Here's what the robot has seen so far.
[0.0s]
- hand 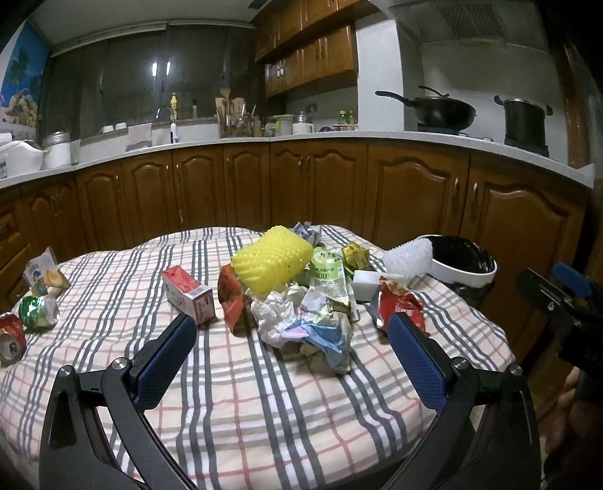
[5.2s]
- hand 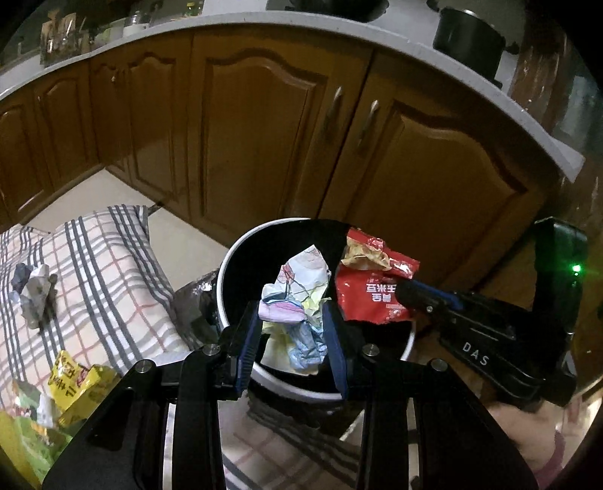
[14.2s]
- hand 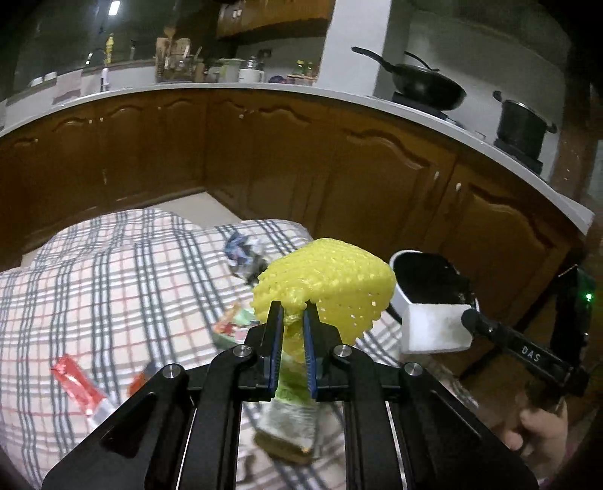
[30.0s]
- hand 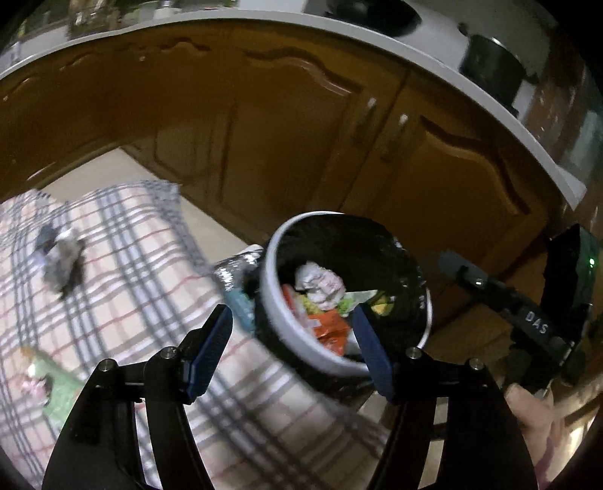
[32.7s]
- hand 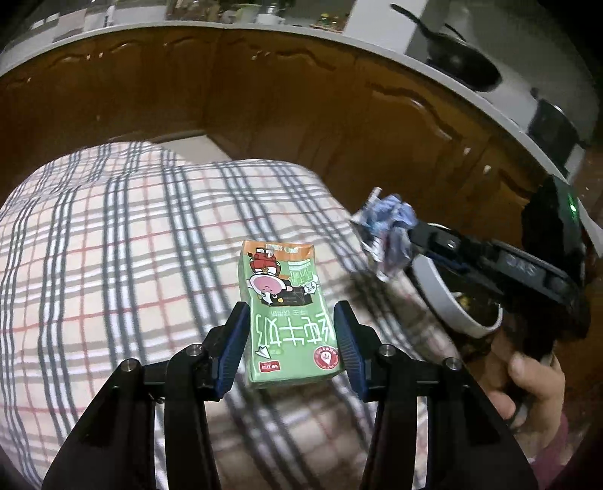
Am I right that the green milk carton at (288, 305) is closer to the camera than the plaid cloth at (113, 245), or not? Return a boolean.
true

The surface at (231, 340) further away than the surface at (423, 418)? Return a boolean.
false

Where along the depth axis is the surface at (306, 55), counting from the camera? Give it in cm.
62.9

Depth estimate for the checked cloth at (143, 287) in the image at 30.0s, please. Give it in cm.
18.5

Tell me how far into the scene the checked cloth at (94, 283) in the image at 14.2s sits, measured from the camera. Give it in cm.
25.4

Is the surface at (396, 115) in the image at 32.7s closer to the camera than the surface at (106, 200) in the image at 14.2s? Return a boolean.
true

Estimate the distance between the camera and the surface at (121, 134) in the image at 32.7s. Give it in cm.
94.2

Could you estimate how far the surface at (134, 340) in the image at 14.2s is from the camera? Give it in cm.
21.5

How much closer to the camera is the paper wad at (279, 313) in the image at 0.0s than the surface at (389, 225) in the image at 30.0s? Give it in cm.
29.5

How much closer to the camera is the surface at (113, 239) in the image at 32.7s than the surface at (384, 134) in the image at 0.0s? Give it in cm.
59.9

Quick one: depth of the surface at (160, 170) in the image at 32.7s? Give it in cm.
27.0

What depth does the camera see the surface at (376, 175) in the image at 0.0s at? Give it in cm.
90.2

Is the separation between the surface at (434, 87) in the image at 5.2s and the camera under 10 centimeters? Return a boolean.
false

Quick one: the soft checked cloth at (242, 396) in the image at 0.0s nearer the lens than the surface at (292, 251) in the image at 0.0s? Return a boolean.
true

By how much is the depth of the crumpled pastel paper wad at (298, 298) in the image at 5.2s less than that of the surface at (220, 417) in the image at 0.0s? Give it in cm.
2.9

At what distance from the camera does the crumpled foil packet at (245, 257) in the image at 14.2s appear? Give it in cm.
32.1

